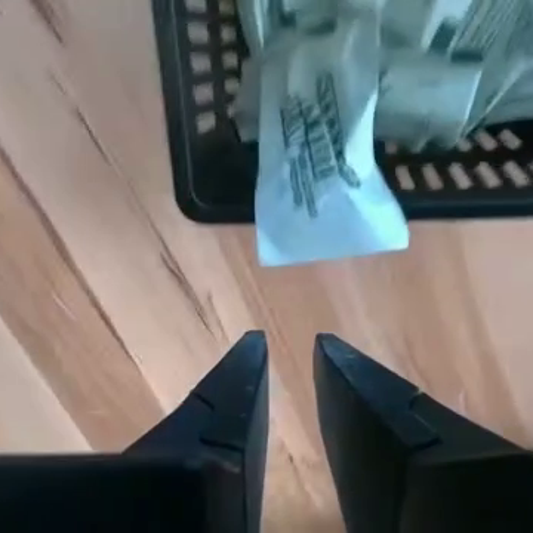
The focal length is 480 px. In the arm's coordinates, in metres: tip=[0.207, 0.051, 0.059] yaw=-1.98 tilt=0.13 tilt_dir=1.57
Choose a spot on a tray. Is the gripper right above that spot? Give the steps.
Tray: pixel (212, 200)
Spot straight below the gripper: (304, 239)
Error right in the picture ≈ -0.022 m
Error up in the picture ≈ 0.029 m
Picture right, in the arm's axes = (cos(yaw), sin(yaw)) = (cos(-1.98), sin(-1.98)) = (-0.398, -0.917)
Picture up, in the arm's axes = (-sin(yaw), cos(yaw)) = (0.917, -0.398)
Move = error right × picture right + error up × picture up = -0.022 × (-0.398, -0.917) + 0.029 × (0.917, -0.398) = (0.035, 0.009) m
Target = tip + move = (0.207, 0.051) + (0.035, 0.009) = (0.242, 0.060) m
Length of the move = √(0.035² + 0.009²) = 0.036 m
Lined up (within 0.02 m)? 0.036 ≥ 0.02, so no
